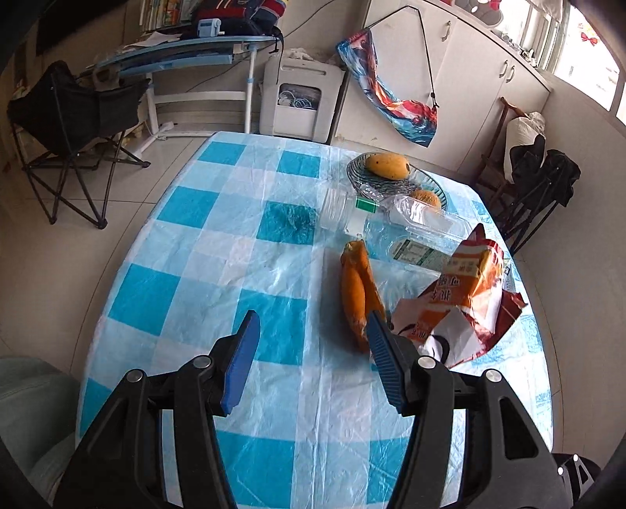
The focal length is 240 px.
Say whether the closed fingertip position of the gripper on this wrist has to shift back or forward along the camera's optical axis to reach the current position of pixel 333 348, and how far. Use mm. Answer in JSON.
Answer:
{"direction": "forward", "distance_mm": 42}

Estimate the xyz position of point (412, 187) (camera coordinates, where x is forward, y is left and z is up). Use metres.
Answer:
(0.334, -0.154, 0.102)

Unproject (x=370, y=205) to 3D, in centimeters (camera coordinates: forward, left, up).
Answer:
(21.0, -5.3, 4.4)

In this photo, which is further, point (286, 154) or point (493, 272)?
point (286, 154)

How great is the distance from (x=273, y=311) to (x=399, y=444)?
0.481ft

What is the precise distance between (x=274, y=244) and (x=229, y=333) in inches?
3.69

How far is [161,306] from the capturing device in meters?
0.162

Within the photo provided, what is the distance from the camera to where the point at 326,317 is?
188mm

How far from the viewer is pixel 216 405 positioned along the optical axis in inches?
2.36

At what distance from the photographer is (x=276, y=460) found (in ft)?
0.371

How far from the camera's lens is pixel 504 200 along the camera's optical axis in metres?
1.046

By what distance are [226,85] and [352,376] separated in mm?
1407

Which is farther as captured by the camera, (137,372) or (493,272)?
(493,272)

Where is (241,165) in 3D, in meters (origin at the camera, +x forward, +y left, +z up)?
(0.288, 0.091, 0.114)

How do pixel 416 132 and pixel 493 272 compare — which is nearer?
pixel 493 272

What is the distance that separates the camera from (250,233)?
22.6 centimetres

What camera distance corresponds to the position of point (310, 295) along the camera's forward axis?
0.198 metres

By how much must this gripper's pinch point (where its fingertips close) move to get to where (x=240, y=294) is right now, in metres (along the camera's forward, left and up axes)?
(0.055, 0.056, 0.003)

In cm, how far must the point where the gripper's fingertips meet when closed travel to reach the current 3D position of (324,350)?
5.5

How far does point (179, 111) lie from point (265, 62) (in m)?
0.675

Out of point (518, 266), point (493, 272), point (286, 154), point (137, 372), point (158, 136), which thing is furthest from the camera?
point (158, 136)

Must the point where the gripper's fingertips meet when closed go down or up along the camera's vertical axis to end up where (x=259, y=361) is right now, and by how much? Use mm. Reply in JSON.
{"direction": "down", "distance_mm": 41}

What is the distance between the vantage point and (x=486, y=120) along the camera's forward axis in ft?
3.011

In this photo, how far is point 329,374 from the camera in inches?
6.29

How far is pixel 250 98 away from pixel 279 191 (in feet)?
3.326

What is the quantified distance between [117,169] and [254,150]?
1.112 metres

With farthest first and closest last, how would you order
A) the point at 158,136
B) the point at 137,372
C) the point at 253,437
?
the point at 158,136 → the point at 253,437 → the point at 137,372
